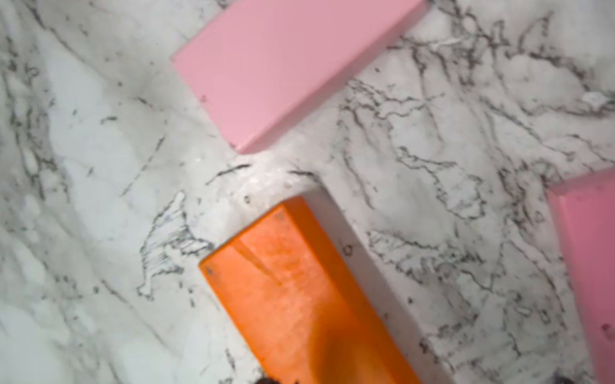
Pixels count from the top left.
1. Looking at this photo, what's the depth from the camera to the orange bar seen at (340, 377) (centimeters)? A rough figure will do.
12 cm
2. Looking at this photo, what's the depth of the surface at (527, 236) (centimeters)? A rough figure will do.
11 cm
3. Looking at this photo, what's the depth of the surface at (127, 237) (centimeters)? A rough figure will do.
15 cm
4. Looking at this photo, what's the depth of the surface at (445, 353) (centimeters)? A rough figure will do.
12 cm
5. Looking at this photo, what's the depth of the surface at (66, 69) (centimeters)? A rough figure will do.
15 cm
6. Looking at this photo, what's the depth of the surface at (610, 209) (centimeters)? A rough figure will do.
9 cm
